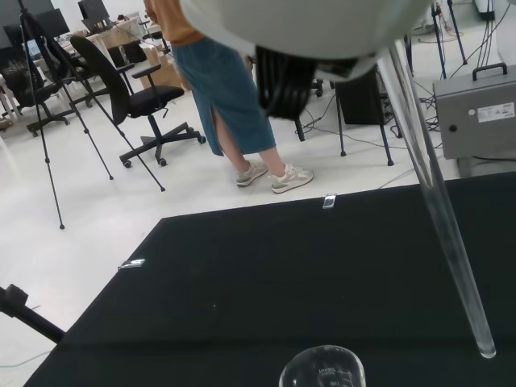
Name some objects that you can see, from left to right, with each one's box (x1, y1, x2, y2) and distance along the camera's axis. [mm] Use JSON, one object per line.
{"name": "black tripod", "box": [0, 285, 64, 343], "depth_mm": 691}
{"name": "black office chair", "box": [0, 60, 73, 137], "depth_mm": 5977}
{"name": "computer monitor", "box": [3, 23, 23, 48], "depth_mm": 6009}
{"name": "black office chair", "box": [70, 35, 206, 168], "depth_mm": 3375}
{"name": "cardboard box", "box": [144, 48, 160, 66], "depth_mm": 5088}
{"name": "black tripod", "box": [335, 66, 394, 166], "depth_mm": 2789}
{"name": "gray metal box", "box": [434, 64, 516, 159], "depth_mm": 2043}

